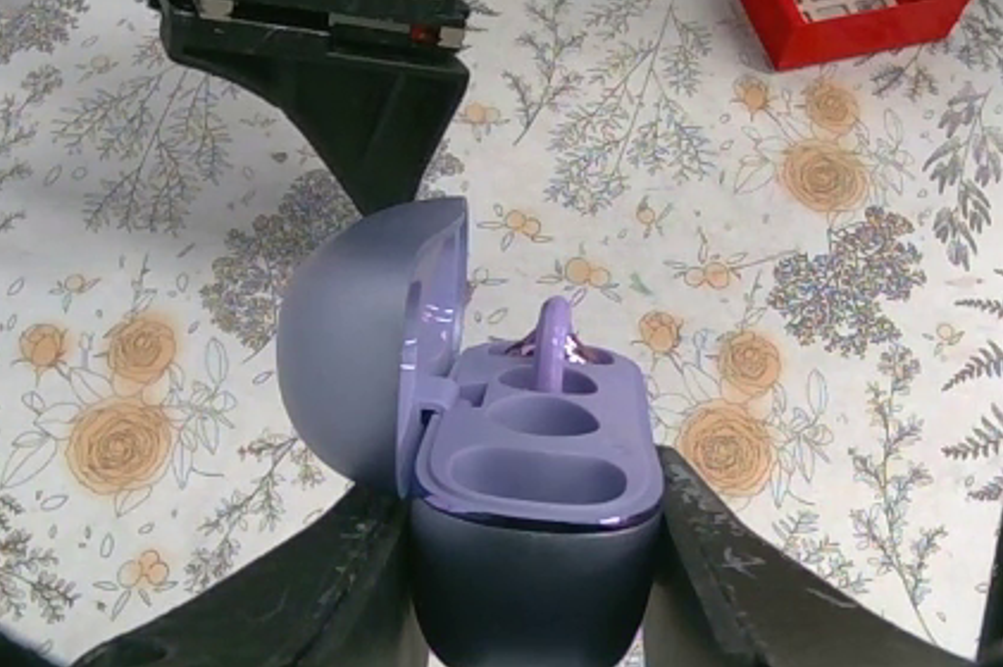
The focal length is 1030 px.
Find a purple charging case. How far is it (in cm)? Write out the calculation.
Pixel: (499, 425)
Opposite edges: (357, 222), (624, 650)
Apparent span = √((624 − 357)² + (650 − 222)²) = 504 px
Actual span ≈ 5.9 cm
Distance = focal length × actual span / apparent span = 1030 × 5.9 / 504 = 12.1 cm
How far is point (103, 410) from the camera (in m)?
0.40
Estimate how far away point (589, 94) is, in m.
0.49
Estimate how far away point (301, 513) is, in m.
0.39
